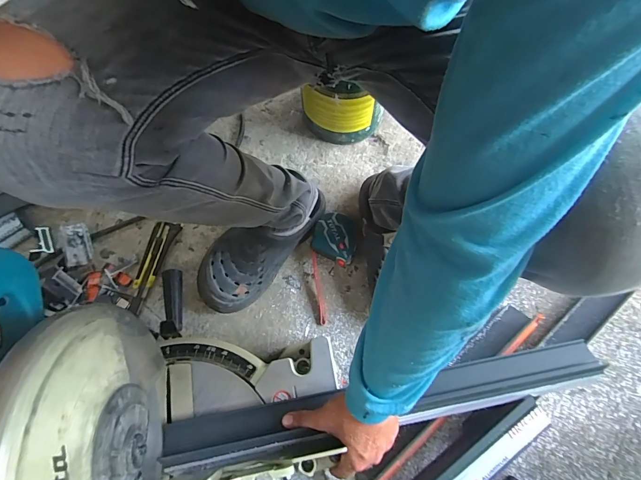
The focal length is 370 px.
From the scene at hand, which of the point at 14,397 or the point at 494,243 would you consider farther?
the point at 14,397

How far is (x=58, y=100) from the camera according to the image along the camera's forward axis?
0.257 metres

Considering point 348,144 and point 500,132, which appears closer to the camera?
point 500,132

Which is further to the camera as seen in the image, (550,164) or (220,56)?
(220,56)

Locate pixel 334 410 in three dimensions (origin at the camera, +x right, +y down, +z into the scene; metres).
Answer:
(0.017, 0.198, 0.432)

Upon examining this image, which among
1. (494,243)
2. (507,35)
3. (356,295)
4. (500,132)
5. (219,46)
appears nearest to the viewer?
(507,35)

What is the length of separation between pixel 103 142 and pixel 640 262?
1.219 feet

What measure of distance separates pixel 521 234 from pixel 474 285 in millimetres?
44

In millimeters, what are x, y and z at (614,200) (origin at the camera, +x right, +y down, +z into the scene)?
(168, -23, 205)

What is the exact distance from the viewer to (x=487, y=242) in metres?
0.221

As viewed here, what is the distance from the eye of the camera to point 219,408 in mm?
512

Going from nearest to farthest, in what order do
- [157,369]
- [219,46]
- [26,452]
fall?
[26,452] < [219,46] < [157,369]

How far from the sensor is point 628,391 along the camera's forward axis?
57.1cm

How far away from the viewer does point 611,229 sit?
207 mm

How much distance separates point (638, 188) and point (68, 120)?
36.1cm

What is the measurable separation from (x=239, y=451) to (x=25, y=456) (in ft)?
0.887

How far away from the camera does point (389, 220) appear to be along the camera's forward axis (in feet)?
1.824

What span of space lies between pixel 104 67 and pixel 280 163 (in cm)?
47.2

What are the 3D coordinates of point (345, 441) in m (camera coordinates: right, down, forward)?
(0.029, 0.231, 0.424)

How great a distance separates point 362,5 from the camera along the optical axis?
273 mm

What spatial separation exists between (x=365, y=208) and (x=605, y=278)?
435 mm

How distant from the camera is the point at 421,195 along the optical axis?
0.779ft

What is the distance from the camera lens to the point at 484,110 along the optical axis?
0.571 ft
